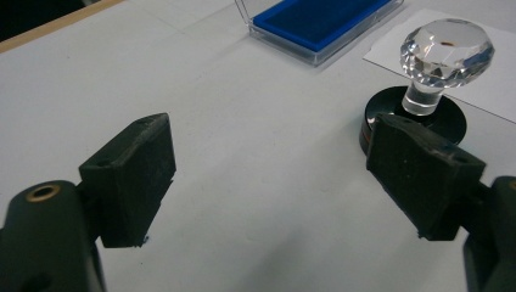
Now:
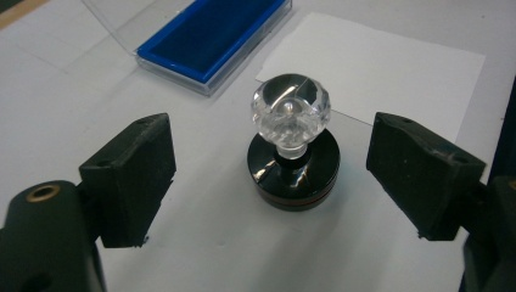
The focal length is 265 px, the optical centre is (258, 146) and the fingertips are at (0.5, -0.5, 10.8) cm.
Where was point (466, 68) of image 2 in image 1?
out of view
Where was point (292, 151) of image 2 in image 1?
[419, 108]
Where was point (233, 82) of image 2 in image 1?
[339, 58]
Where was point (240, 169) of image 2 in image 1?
[345, 130]
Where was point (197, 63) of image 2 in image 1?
[310, 35]
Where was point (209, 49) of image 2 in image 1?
[322, 25]
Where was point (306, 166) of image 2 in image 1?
[430, 126]
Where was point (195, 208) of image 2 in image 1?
[298, 155]
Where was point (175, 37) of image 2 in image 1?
[289, 12]
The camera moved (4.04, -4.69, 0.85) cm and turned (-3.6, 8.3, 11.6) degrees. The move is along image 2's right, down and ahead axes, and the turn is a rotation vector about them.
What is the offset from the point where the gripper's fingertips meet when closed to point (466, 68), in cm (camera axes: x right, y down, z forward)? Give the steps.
Same point in image 1: out of view, so can't triangulate
Estimated depth ~ 19.9 cm
Right of the camera ~ 15.8 cm
Down from the camera ~ -5.9 cm
Offset = (right, down, depth) - fingertips = (15.8, -5.9, 19.9) - (0.5, -0.5, 10.8) = (15.3, -5.4, 9.1) cm
If I closed now, would that point be between the fingertips? no
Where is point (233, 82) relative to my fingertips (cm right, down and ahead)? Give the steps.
Same point in image 1: (339, 58)
Lens distortion: small
With the camera's turn undone = (339, 58) rotated by (3.6, -8.3, -11.6) degrees = (280, 31)
Shift in y = 31 - 82 = -51 px
Pixels from centre = 31 - 146 = -115 px
Depth = (focal length * move down - pixels from centre * move ahead) / shift = (265 * (-4.69) - (-115) * 0.85) / (-51) = (-1242.85 - (-97.75)) / (-51) = -1145.1 / (-51) = 22.5 cm
Right of the camera = (x - centre x) * depth / focal length = (233 - 258) * 22.5 / 265 = -2.1 cm
Down from the camera = (y - centre y) * depth / focal length = (82 - 146) * 22.5 / 265 = -5.4 cm
Offset = (right, down, depth) - fingertips = (-2.1, -5.4, 22.5) - (0.5, -0.5, 10.8) = (-2.6, -4.9, 11.7) cm
If I closed now, would that point be between the fingertips? no
